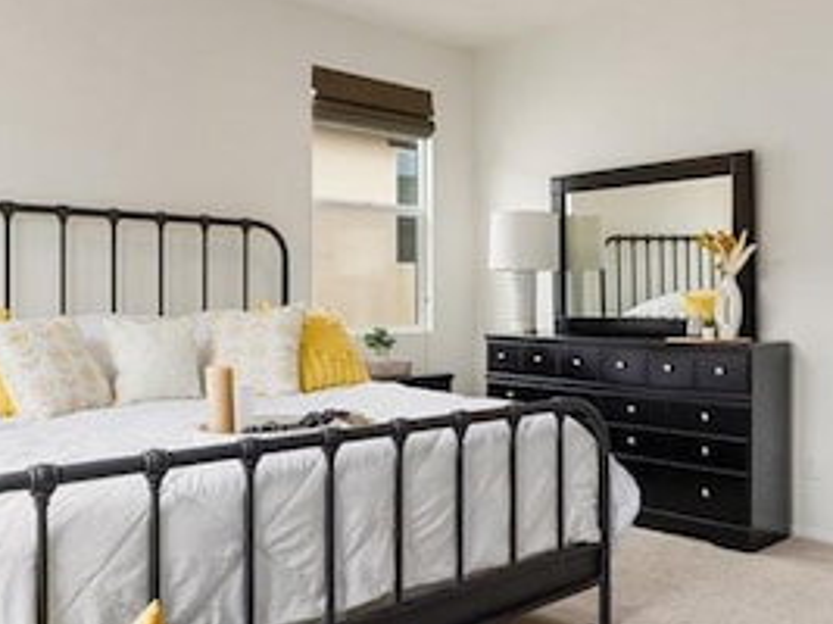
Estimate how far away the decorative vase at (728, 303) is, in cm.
416.4
